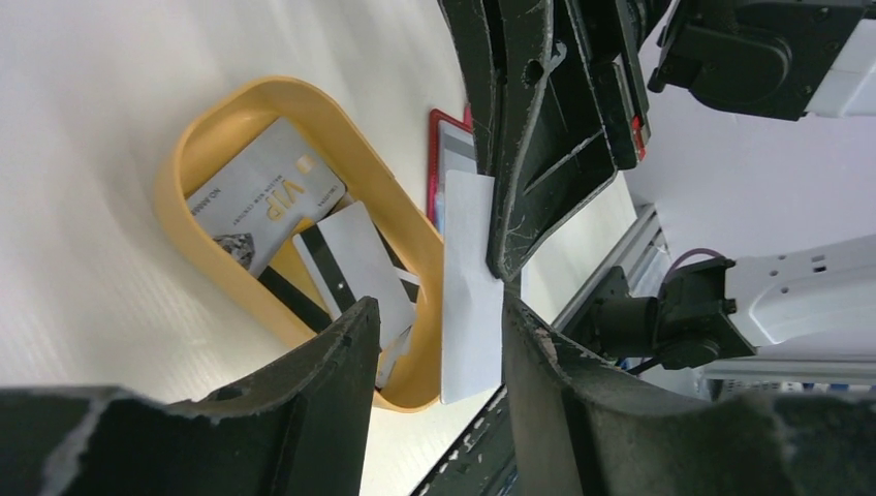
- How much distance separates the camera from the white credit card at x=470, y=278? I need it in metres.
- The white credit card at x=470, y=278 sits about 0.17 m away.
